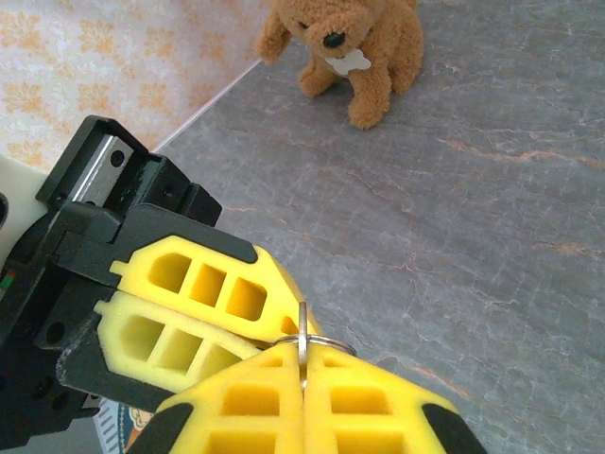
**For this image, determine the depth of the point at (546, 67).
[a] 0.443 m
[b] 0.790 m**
[a]

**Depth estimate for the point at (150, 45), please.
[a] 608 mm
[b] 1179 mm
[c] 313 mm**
[a]

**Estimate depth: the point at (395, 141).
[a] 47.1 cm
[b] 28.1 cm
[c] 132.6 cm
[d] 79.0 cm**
[a]

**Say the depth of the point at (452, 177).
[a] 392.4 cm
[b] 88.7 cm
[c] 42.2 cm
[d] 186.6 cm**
[c]

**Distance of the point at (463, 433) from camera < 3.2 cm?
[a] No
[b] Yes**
[a]

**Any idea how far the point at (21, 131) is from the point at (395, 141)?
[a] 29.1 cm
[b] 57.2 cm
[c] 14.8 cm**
[b]

